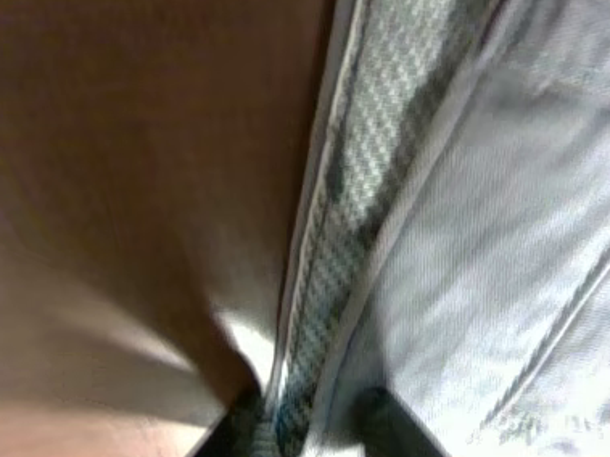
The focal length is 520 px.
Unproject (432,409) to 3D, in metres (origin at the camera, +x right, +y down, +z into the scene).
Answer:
(0.025, 0.035, 0.100)

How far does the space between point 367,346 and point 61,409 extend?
52 millimetres

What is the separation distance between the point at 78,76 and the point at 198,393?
5.6 centimetres

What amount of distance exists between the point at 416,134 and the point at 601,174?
0.034 metres

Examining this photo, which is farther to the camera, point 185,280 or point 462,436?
point 462,436

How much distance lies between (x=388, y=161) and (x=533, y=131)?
2.3 centimetres

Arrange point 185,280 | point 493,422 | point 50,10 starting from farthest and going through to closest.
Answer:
1. point 493,422
2. point 185,280
3. point 50,10

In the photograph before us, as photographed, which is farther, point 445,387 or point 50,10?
point 445,387

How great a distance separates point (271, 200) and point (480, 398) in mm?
60

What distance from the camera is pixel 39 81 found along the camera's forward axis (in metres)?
0.061

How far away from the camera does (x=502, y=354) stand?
97 millimetres

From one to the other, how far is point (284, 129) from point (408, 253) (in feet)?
0.095

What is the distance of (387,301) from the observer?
0.087 metres

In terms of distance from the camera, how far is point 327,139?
73 millimetres

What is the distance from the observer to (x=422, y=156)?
3.02 inches

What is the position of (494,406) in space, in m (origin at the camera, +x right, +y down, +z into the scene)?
(0.038, 0.036, 0.103)

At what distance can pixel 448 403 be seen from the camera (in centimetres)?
10.0

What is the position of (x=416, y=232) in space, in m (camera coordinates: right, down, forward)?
(0.018, 0.001, 0.082)

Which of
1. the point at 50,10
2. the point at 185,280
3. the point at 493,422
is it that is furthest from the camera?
the point at 493,422

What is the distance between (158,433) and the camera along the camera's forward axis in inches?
3.68

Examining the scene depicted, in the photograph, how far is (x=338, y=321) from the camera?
0.087 metres

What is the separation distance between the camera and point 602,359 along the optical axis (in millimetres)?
105

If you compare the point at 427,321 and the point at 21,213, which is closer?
the point at 21,213
